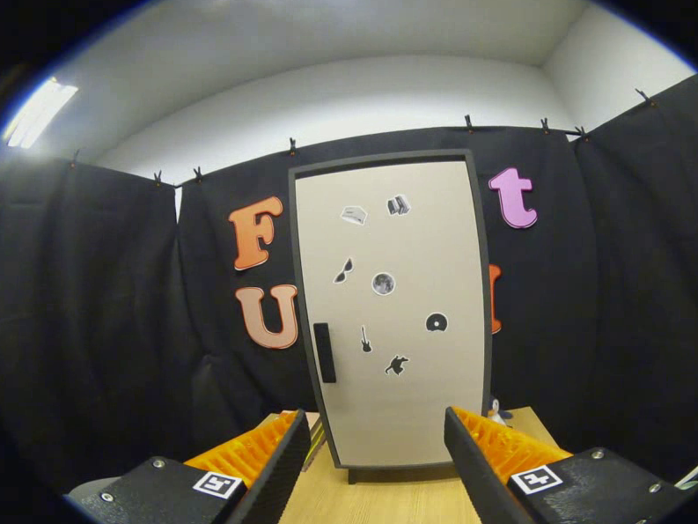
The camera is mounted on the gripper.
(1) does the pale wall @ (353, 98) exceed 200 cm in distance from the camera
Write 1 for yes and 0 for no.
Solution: 0
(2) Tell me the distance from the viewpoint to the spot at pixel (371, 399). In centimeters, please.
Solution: 53.4 cm
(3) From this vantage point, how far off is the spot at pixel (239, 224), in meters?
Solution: 1.187 m
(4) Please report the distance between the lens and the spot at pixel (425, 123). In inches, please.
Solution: 48.4 in
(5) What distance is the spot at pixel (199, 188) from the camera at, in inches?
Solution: 50.3 in
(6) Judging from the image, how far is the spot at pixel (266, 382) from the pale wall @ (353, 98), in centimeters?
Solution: 165.6 cm
